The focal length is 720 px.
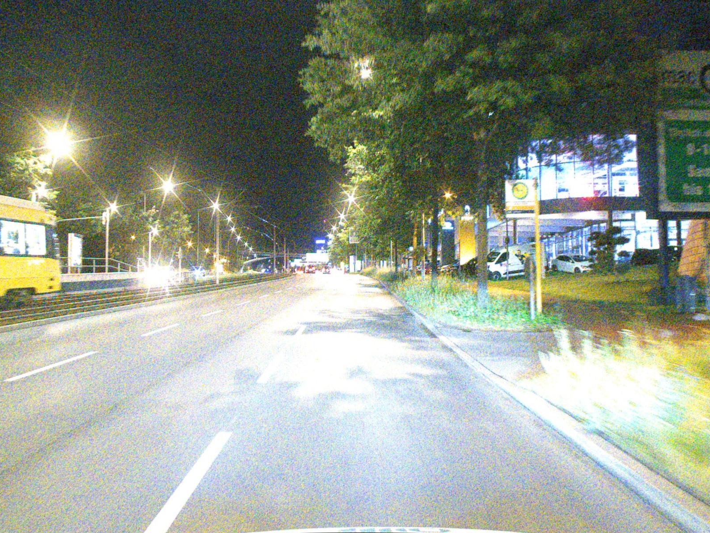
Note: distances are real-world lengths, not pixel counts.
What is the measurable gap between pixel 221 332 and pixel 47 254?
14.3 m

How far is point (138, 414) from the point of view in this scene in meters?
7.49

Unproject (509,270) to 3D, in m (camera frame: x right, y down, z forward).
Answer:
(11.67, 0.30, 54.15)

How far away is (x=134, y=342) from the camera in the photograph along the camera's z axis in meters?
14.1

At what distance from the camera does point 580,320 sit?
59.1ft

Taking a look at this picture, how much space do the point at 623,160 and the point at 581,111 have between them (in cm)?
255

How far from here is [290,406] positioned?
802 centimetres

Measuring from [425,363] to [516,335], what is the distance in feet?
14.3

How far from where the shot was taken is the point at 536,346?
1373cm

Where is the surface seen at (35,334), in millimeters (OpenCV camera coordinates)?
(-6913, 1397, 15534)

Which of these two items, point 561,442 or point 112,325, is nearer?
point 561,442

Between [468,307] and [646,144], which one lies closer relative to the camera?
[646,144]

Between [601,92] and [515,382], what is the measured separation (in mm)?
9013

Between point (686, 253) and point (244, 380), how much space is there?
86.2 feet

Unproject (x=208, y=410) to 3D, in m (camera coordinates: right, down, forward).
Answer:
(-1.59, 1.49, 7.81)

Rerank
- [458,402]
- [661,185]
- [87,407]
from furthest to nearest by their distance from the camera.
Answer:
[661,185] > [458,402] > [87,407]

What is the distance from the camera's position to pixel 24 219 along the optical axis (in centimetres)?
2556

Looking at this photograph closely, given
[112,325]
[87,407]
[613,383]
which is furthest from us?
[112,325]

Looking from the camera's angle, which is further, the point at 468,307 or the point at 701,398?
the point at 468,307

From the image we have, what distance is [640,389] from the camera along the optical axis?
6.62 metres

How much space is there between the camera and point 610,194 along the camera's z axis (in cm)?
5870

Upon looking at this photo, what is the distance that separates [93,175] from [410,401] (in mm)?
69217

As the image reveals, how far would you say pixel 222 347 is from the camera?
13661 mm
